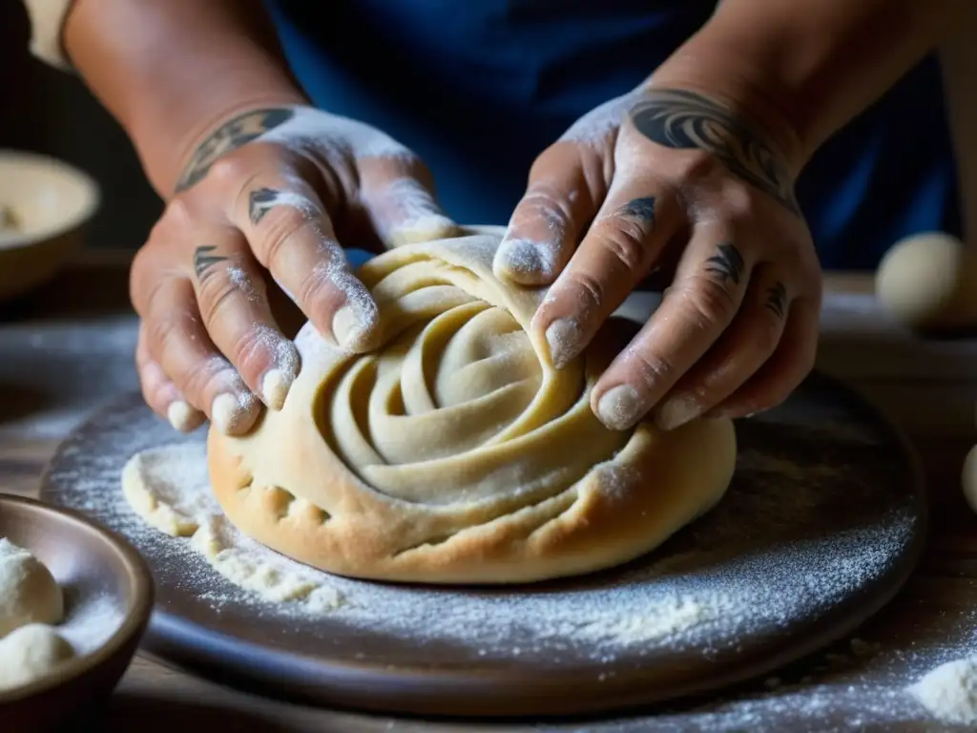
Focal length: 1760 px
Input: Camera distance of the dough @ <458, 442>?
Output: 69.3 centimeters
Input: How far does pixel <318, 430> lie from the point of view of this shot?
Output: 69.3 centimeters
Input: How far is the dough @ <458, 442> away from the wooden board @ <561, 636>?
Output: 8.9 centimeters
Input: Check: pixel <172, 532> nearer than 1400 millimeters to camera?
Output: yes
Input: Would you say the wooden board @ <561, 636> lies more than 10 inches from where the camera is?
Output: yes
